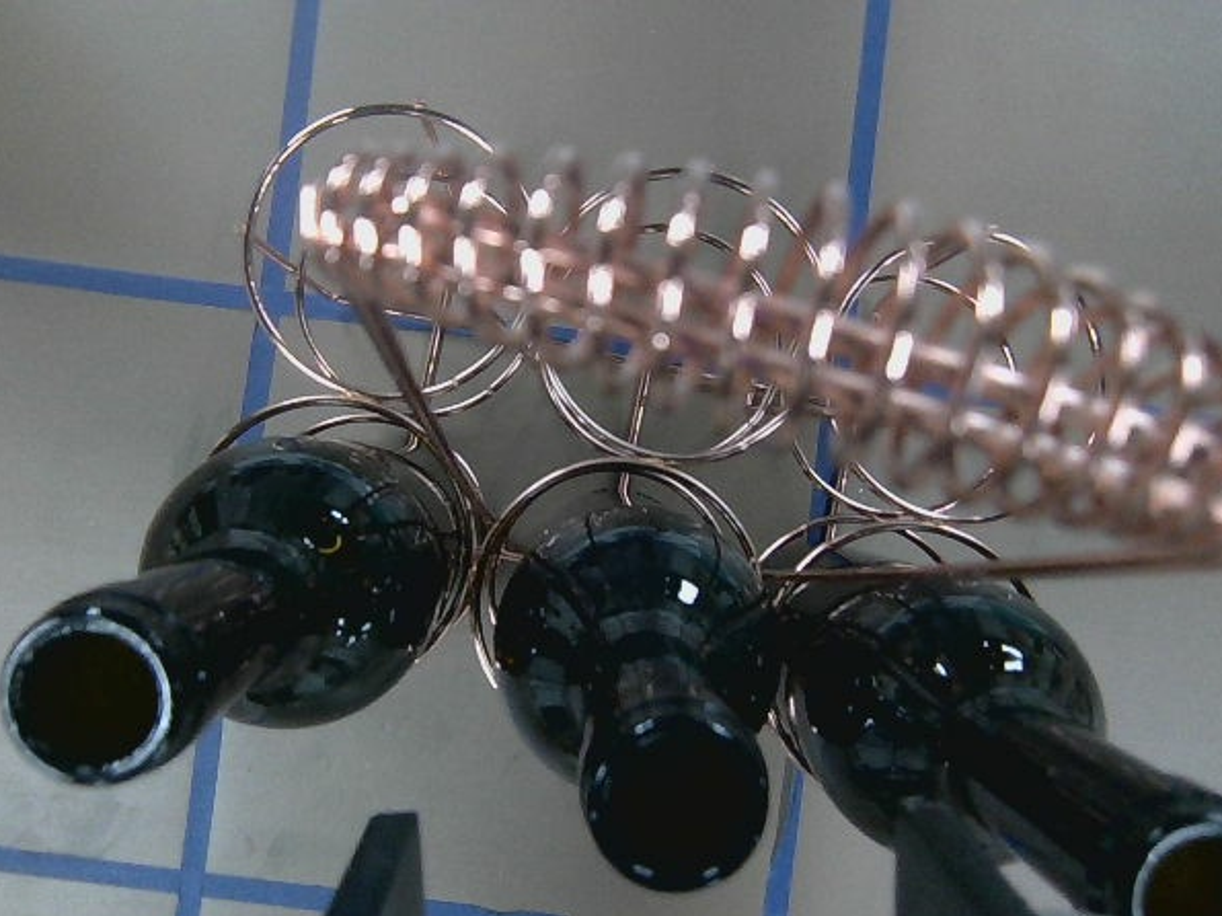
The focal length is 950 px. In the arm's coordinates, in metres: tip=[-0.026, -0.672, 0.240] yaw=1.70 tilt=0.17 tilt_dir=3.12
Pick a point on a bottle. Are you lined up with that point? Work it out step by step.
Bottle: pixel (302, 563)
Going straight down, the gripper lands at: (655, 843)
Error right in the picture ~ -0.070 m
Error up in the picture ~ 0.048 m
Picture right, in the arm's axes = (cos(yaw), sin(yaw)) = (cos(1.70), sin(1.70)) = (-0.129, 0.992)
Picture up, in the arm's axes = (-sin(yaw), cos(yaw)) = (-0.992, -0.129)
Move = error right * picture right + error up * picture up = -0.070 * (-0.129, 0.992) + 0.048 * (-0.992, -0.129) = (-0.039, -0.076) m
New position = tip + move = (-0.026, -0.672) + (-0.039, -0.076) = (-0.065, -0.748) m
Length of the move = sqrt((-0.039)**2 + (-0.076)**2) = 0.085 m
Lined up (within 0.02 m)? 0.085 >= 0.02, so no
